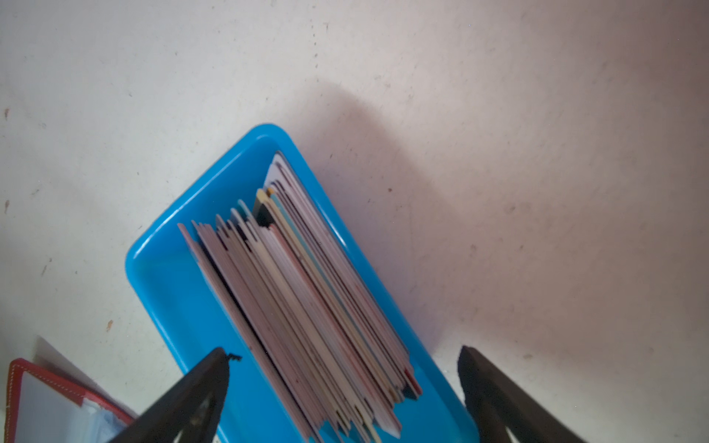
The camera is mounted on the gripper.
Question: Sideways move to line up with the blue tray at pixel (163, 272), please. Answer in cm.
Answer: left by 8.1

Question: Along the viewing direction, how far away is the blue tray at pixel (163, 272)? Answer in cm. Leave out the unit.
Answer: 11.6

